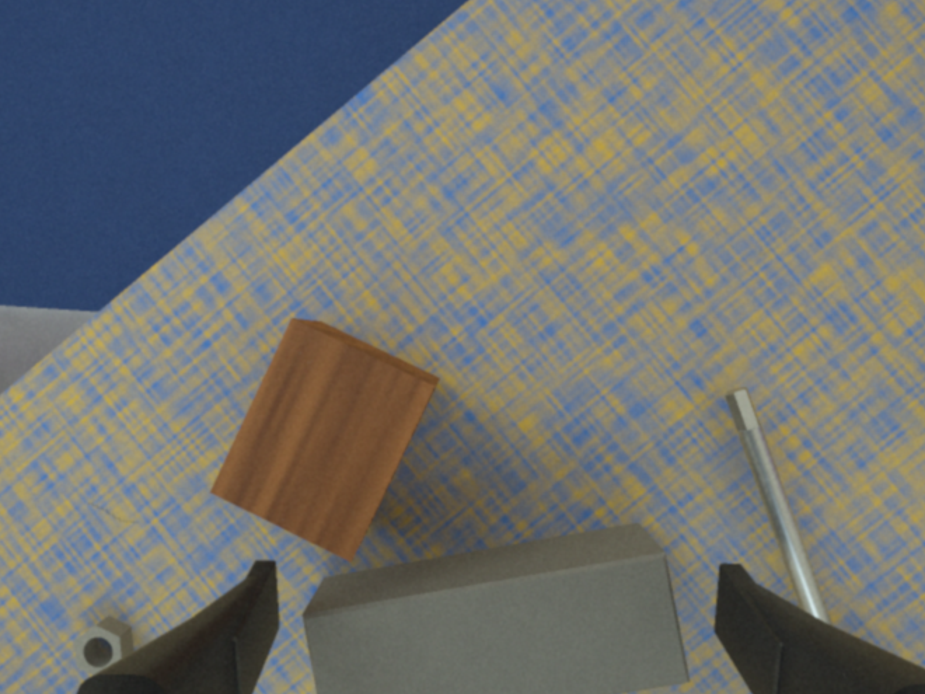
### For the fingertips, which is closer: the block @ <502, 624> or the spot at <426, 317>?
the block @ <502, 624>

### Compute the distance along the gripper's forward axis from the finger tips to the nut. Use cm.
2.0 cm

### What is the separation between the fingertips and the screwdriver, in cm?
7.5 cm

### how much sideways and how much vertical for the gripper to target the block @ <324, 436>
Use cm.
4.0 cm to the left, 3.8 cm up

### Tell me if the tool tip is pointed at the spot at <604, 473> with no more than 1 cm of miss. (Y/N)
N

